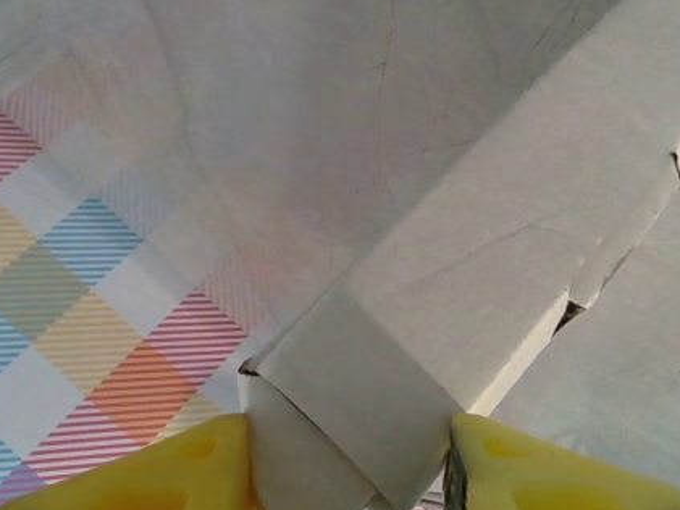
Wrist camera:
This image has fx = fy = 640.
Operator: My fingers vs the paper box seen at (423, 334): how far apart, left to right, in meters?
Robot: 0.012 meters right
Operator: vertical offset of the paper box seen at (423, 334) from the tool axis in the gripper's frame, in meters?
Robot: 0.010 meters up
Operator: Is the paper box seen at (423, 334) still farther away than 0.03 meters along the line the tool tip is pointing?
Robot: No
